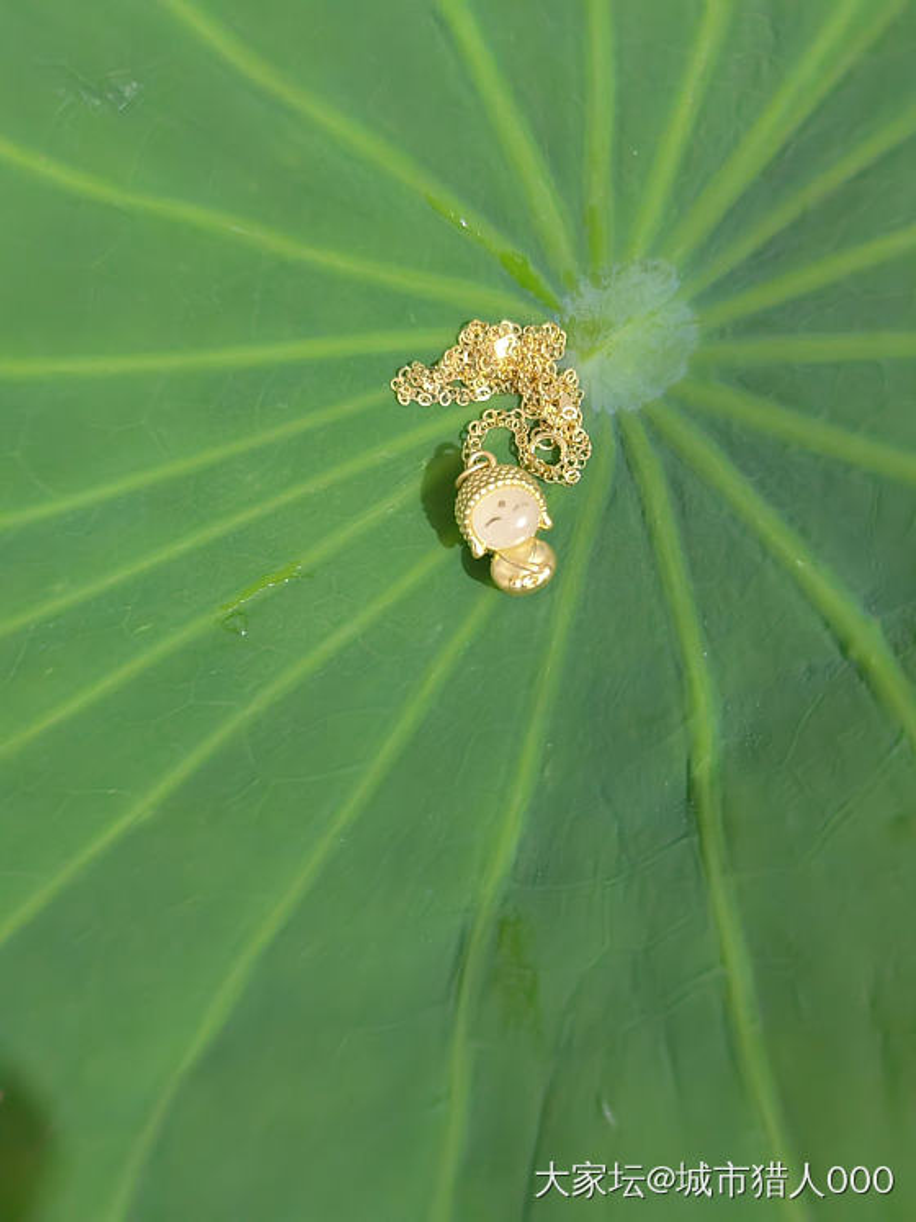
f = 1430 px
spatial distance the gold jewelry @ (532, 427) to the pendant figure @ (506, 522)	22 mm
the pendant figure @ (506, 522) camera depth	184 mm
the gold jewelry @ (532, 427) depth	199 mm
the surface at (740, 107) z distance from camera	195 mm
